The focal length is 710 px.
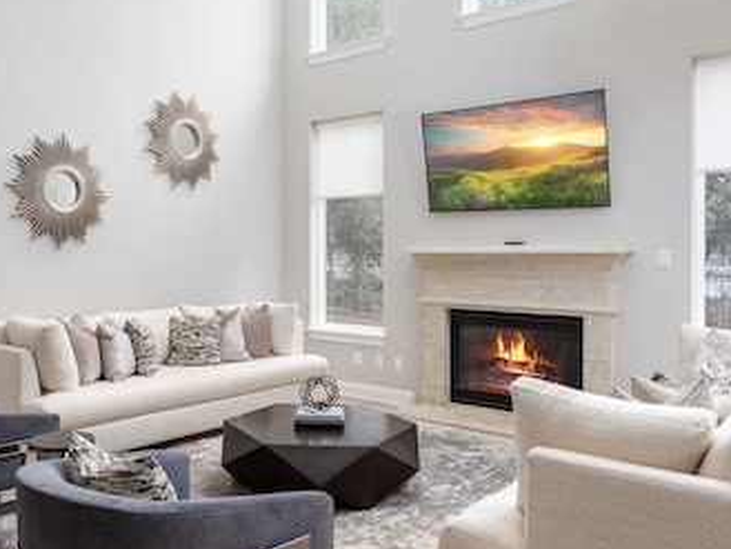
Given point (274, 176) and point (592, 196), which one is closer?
point (592, 196)

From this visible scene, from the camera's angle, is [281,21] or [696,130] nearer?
[696,130]

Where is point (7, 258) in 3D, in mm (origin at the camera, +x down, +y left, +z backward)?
(-114, 2619, -4873)

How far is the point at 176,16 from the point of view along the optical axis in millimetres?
6078

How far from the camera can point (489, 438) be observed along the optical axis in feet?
17.2

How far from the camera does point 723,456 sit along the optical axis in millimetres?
1988

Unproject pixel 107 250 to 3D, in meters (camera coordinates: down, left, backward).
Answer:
(-0.20, 2.12, -5.57)

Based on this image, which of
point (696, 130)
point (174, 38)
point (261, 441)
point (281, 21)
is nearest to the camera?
point (261, 441)

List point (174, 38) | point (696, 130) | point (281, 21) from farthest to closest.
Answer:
point (281, 21), point (174, 38), point (696, 130)

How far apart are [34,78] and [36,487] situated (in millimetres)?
4179

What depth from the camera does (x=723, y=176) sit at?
5065 millimetres

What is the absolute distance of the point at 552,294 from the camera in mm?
5608

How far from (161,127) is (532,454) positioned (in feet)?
15.5

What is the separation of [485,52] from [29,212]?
12.6 ft

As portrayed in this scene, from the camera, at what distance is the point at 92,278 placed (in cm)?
546

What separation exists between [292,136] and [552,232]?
2.84 metres

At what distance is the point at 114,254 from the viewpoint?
5622 millimetres

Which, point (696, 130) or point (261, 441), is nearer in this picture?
point (261, 441)

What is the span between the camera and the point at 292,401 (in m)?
5.80

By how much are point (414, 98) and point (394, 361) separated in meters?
2.34

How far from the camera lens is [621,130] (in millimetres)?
5369

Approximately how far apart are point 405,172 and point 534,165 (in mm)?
1195

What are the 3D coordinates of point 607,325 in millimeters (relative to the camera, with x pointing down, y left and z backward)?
(365, -1713, -5387)
